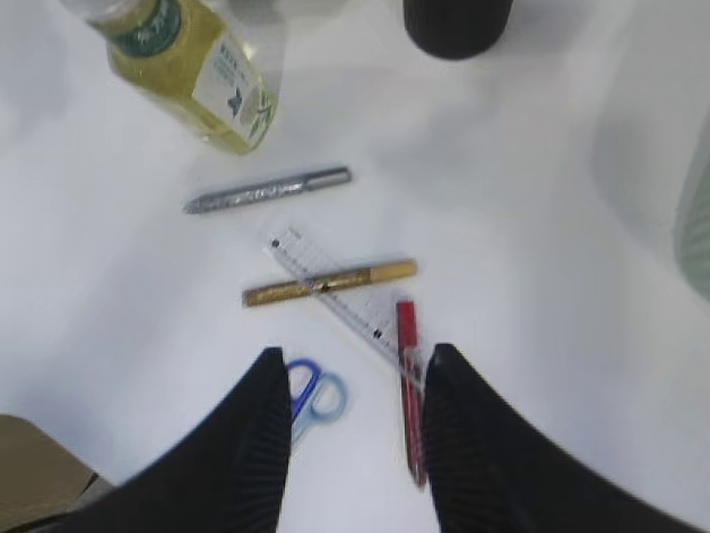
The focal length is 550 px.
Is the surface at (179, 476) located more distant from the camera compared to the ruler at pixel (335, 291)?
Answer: no
